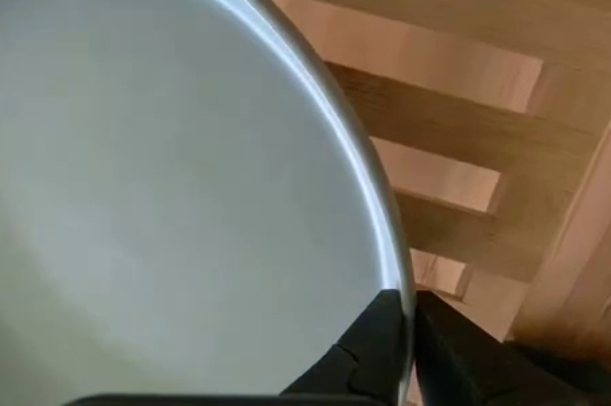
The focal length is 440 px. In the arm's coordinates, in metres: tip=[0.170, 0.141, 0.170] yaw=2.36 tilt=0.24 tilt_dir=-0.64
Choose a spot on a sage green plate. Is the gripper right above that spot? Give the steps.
Sage green plate: at (140, 191)
Going straight down, the gripper lands at: (414, 303)
Error right in the image ≈ -0.081 m
Error up in the image ≈ 0.024 m
Image right, in the arm's axes = (cos(yaw), sin(yaw)) = (cos(2.36), sin(2.36)) = (-0.710, 0.704)
Image up, in the arm's axes = (-sin(yaw), cos(yaw)) = (-0.704, -0.710)
Move = error right * image right + error up * image up = -0.081 * (-0.710, 0.704) + 0.024 * (-0.704, -0.710) = (0.041, -0.074) m
New position = tip + move = (0.170, 0.141) + (0.041, -0.074) = (0.211, 0.067) m
Length of the move = sqrt(0.041^2 + (-0.074)^2) = 0.085 m
Lined up (within 0.02 m)? 0.085 >= 0.02, so no
